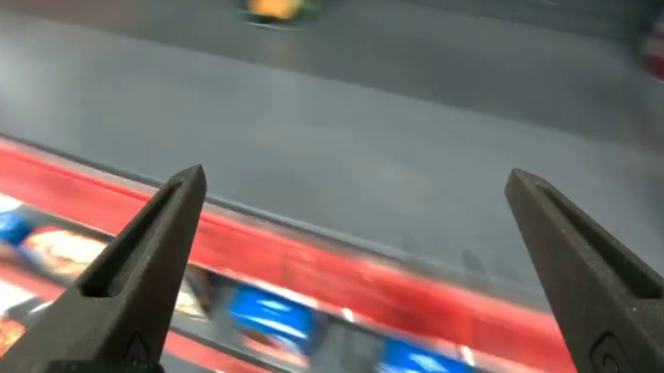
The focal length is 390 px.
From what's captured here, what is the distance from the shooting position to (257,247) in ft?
0.753

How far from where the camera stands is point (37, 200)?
266mm

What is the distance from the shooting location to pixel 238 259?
237 millimetres

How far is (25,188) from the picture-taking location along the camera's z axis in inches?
10.45

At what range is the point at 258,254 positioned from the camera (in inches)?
9.10
